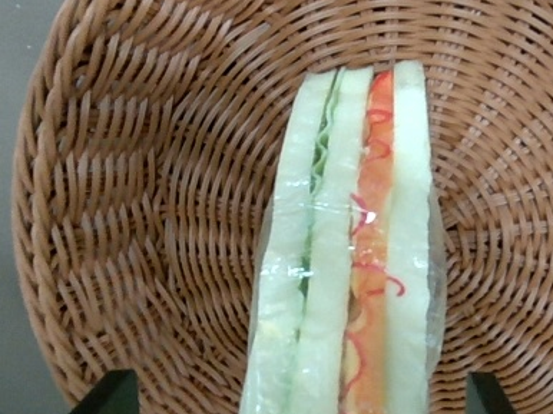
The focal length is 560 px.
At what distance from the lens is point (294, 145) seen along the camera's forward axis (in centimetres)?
19.2

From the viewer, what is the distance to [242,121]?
234 mm

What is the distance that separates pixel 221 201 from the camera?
0.798ft

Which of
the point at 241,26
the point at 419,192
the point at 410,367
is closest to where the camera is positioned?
the point at 410,367

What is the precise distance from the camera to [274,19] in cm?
22.3

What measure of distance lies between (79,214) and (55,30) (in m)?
0.070

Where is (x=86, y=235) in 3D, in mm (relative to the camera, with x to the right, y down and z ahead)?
(-75, 11, 234)

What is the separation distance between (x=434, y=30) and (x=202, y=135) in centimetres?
10.4

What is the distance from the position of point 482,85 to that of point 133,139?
0.465 feet

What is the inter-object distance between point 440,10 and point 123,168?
0.465 ft

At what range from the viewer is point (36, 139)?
0.702 ft

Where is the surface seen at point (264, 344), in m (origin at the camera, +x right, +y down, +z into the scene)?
(-0.003, 0.038, 0.156)

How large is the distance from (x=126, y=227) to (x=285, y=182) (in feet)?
0.302

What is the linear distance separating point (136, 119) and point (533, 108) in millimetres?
158

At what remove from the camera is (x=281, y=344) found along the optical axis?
0.154 m

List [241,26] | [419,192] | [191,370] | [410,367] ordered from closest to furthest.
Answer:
1. [410,367]
2. [419,192]
3. [241,26]
4. [191,370]

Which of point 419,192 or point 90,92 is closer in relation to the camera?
point 419,192

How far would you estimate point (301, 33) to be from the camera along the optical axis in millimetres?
221

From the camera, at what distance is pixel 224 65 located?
23.1 centimetres

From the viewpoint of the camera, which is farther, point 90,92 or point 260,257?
point 90,92

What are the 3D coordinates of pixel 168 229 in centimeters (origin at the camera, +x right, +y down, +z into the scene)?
(-4.7, 1.0, 25.5)

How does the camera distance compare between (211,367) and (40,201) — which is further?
(211,367)

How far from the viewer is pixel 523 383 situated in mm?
234
